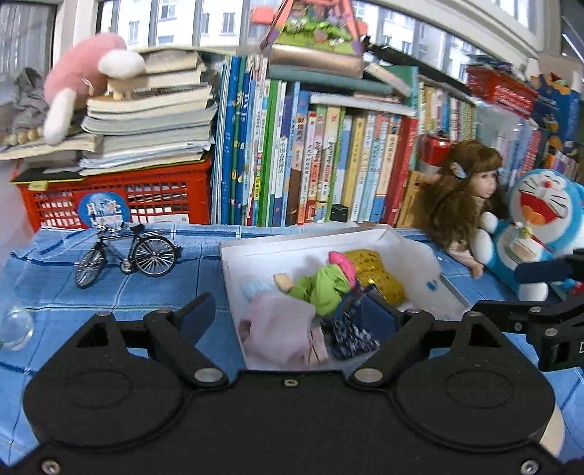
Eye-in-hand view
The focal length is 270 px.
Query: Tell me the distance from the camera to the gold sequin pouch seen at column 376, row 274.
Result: 0.345 m
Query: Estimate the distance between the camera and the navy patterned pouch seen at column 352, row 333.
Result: 0.268 m
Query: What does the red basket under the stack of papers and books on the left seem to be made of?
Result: Plastic
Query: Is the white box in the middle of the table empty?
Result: No, it has items in it.
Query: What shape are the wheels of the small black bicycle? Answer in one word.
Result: Round
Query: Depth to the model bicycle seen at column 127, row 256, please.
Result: 0.352 m
